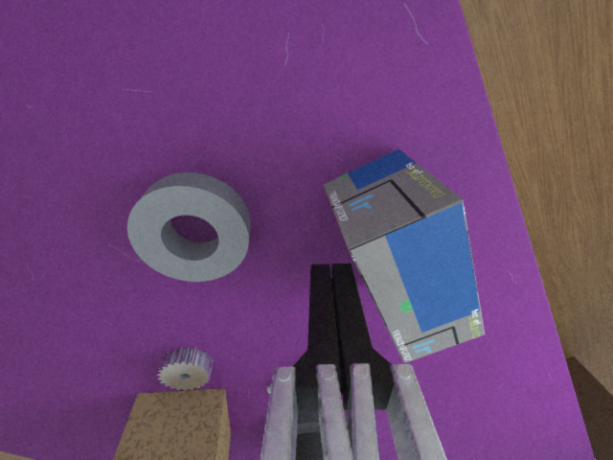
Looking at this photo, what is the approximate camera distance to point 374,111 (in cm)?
15.6

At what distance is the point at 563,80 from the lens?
0.834m

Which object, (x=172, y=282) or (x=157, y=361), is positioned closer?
(x=172, y=282)

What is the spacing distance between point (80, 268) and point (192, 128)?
0.127m

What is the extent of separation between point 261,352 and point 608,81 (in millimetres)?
1243

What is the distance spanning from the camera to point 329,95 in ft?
0.490

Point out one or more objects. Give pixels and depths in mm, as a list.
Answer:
- gear [185, 368]: 237 mm
- box [410, 252]: 124 mm

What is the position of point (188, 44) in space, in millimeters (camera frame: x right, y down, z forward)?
(-55, -86, 131)

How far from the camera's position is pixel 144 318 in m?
0.221

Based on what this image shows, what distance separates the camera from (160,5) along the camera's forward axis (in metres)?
0.123

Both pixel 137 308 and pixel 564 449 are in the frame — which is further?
pixel 564 449

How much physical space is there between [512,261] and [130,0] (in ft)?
0.963

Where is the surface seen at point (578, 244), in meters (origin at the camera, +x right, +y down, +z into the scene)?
(1.158, 0.063, 1.208)

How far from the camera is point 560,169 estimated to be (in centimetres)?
99.6

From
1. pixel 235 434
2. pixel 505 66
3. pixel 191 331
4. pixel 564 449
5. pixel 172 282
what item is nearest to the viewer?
pixel 172 282

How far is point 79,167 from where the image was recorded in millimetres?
155

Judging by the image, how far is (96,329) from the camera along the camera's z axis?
0.222 m

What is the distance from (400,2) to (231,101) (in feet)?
0.302
